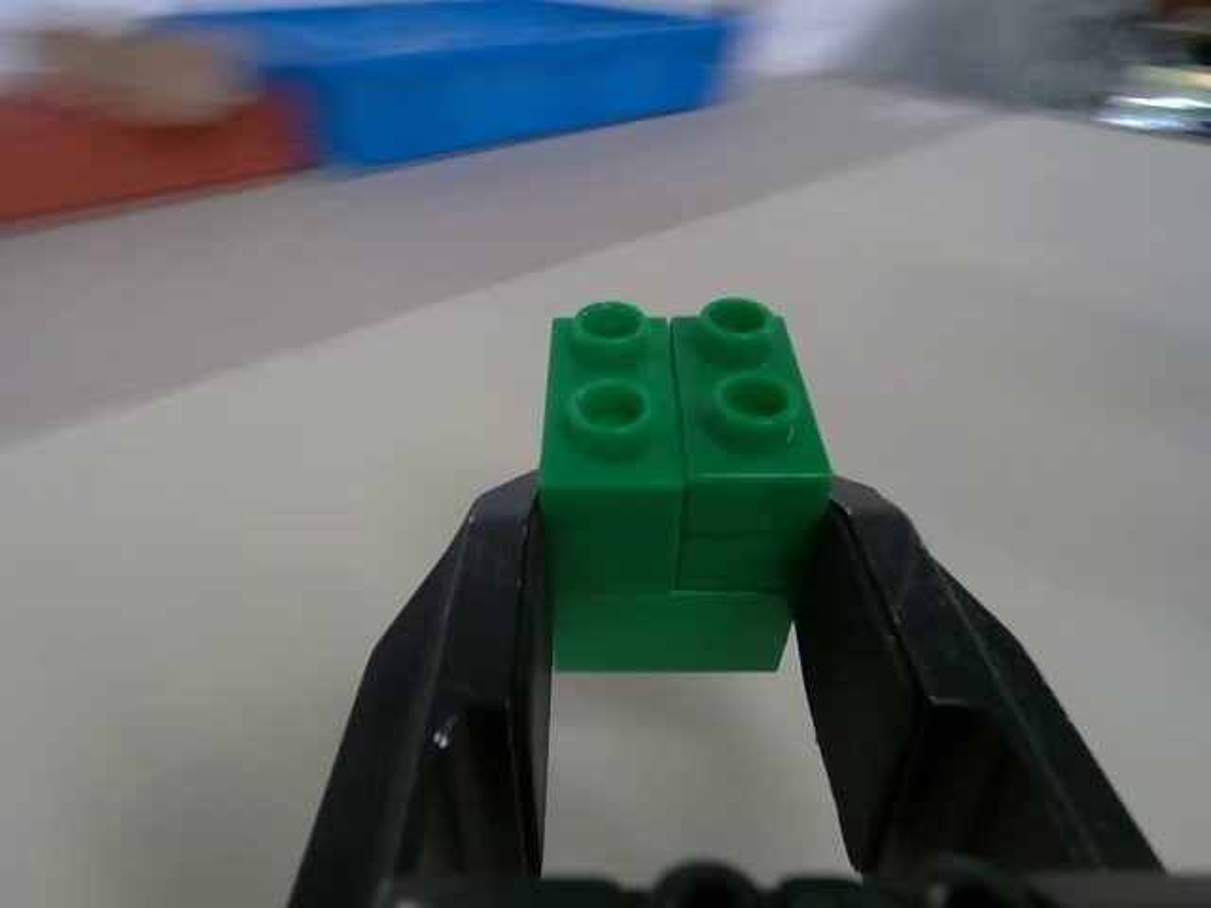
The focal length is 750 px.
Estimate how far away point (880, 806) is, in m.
0.068
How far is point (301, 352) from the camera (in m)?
0.243
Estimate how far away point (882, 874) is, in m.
0.070
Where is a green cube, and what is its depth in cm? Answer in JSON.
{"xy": [674, 483], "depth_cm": 8.0}
